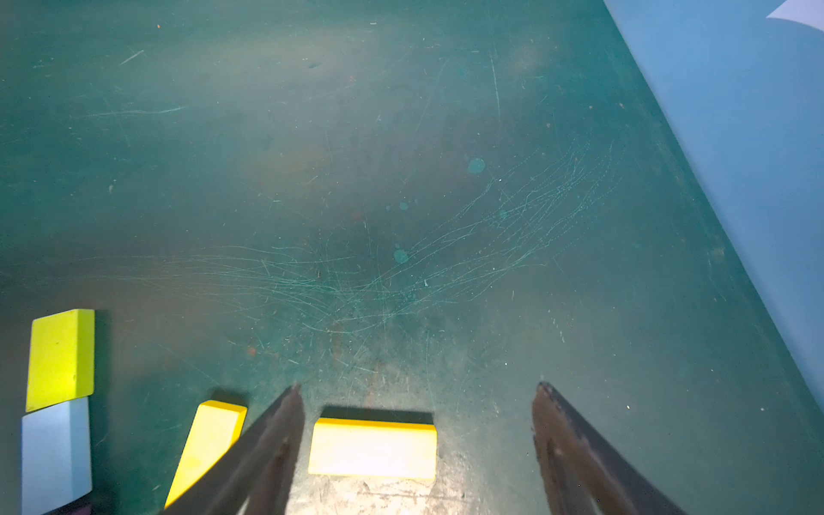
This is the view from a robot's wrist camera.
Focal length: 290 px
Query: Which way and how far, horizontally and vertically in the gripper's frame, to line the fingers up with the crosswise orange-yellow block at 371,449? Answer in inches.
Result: Left: 1.2 in, down: 5.2 in.
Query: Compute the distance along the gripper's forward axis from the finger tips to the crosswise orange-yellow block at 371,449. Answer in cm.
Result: 6.6 cm.
